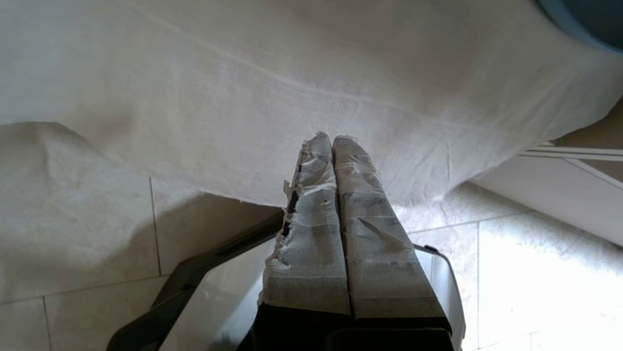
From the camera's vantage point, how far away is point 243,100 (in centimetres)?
27.5

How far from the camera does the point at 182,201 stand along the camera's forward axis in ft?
2.133

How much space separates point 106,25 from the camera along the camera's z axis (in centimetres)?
21.9

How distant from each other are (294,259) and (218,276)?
15.70 inches

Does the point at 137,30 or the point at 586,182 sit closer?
the point at 137,30

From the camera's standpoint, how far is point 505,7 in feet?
0.812

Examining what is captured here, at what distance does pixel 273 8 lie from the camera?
0.225 meters

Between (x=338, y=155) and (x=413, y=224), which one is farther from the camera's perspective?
(x=413, y=224)

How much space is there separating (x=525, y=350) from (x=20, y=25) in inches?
50.92

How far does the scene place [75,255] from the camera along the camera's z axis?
60.1 cm

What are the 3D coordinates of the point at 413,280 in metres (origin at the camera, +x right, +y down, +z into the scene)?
(0.023, 0.023, 0.082)

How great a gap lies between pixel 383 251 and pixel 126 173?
0.623m

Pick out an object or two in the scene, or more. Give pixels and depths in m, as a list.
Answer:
- plate (600,2): 0.264 m

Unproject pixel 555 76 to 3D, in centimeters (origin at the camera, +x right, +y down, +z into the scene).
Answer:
(19.1, -7.7, 28.9)

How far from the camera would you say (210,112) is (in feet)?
0.926

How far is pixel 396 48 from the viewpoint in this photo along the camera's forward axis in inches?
10.16

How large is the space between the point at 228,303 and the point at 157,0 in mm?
362

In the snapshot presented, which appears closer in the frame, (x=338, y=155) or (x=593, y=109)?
(x=338, y=155)
